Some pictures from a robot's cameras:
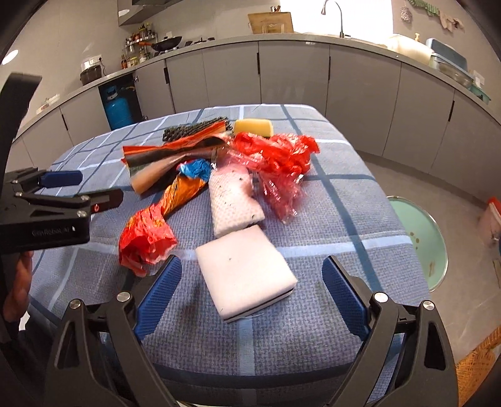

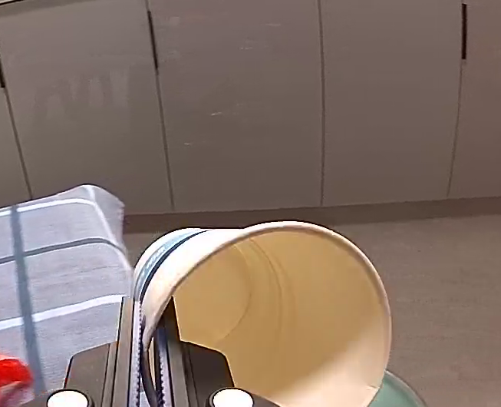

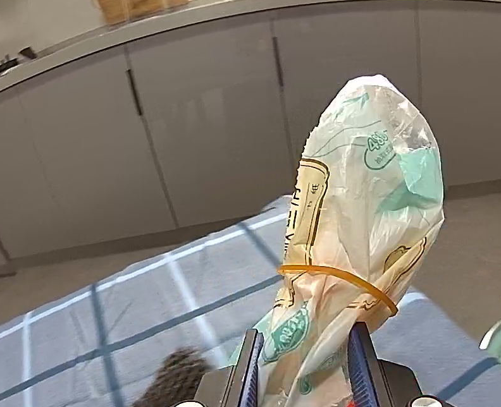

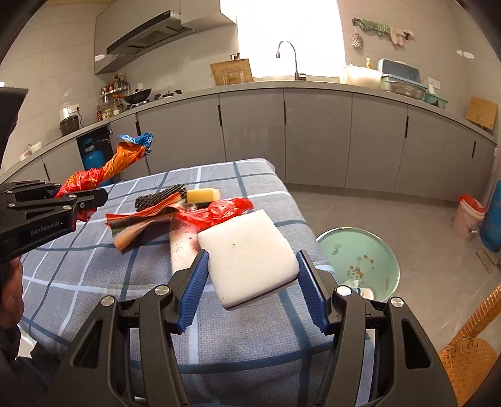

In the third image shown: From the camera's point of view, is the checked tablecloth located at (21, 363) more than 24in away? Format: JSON {"answer": false}
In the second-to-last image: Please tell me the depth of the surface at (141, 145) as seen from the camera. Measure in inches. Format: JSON {"answer_in": 47.0}
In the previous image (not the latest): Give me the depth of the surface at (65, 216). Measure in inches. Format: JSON {"answer_in": 52.1}
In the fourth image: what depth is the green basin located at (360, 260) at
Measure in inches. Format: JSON {"answer_in": 17.5}
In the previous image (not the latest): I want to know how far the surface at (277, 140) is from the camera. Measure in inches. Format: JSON {"answer_in": 46.5}
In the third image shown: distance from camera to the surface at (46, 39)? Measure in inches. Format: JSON {"answer_in": 59.6}
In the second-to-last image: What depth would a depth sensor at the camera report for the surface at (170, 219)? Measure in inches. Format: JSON {"answer_in": 52.4}
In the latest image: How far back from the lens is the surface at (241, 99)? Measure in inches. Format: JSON {"answer_in": 43.0}
